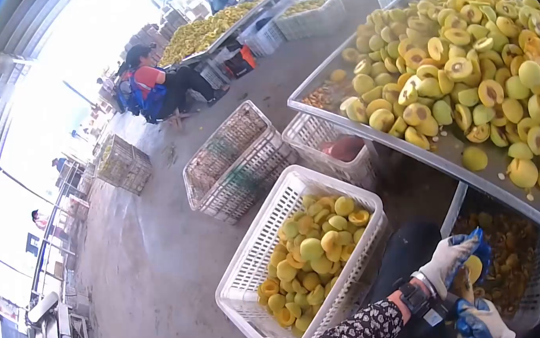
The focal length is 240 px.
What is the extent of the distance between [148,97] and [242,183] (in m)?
1.297

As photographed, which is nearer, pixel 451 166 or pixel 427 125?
pixel 451 166

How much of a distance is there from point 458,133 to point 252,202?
1.008 metres

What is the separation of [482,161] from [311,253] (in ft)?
1.736

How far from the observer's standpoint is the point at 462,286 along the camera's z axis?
26.5cm

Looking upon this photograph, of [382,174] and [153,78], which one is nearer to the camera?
[382,174]

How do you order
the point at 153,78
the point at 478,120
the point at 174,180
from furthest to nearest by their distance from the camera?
the point at 174,180, the point at 153,78, the point at 478,120

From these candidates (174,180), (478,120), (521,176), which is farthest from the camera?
(174,180)

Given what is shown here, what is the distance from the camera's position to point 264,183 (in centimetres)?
121.6

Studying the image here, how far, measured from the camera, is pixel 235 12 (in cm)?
187.5

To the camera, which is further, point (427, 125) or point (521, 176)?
point (427, 125)

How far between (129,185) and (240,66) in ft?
5.100

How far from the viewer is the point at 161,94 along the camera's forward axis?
1.849 metres

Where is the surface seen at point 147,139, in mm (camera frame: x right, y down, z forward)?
(-1665, -426, 2975)

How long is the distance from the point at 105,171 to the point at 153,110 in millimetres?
774

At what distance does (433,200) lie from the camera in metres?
0.800

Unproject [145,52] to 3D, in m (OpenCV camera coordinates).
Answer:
(-1.060, -0.959, 1.651)

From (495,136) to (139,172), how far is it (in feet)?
8.495

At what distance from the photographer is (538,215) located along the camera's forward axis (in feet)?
0.711

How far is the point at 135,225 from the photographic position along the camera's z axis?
2140mm

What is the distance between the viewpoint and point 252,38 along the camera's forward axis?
1.983 meters

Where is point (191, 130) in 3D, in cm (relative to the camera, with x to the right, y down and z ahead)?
(-72.8, -36.6, 215.5)

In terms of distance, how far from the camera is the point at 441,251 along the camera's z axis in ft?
1.015
